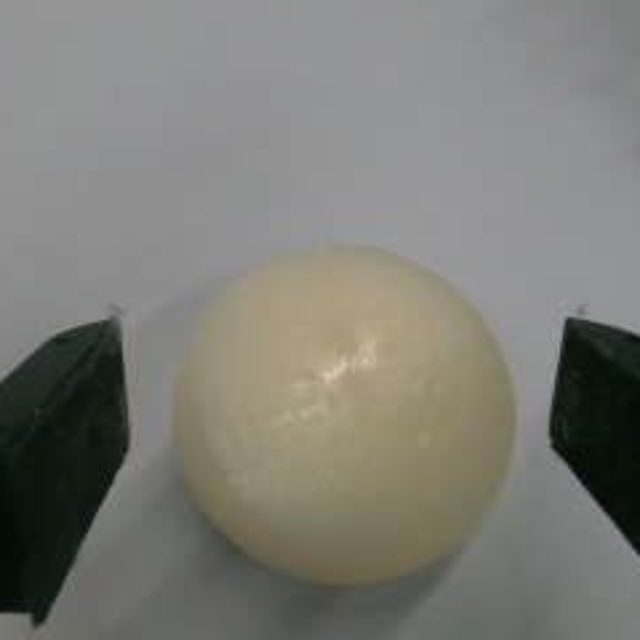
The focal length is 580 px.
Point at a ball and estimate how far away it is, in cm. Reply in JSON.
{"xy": [345, 406], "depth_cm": 10.2}
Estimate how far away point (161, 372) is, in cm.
14.2
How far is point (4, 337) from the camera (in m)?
0.144
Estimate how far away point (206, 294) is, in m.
0.153
